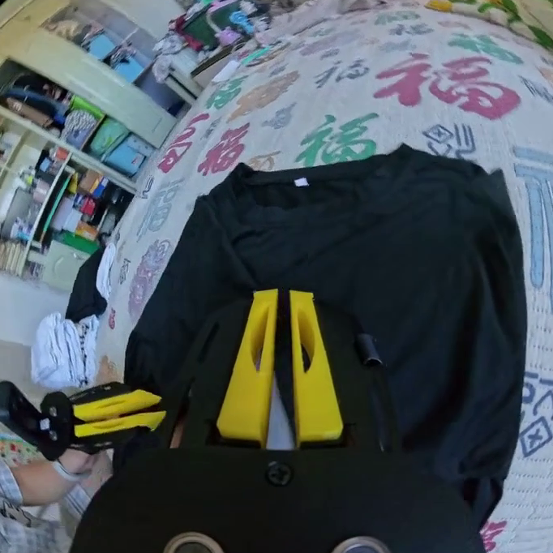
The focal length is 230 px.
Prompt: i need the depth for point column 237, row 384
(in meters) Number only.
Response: 0.068

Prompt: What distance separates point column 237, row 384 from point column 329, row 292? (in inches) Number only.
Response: 5.2

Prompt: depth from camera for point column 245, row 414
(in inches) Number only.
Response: 2.3

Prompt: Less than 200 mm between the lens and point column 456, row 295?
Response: yes

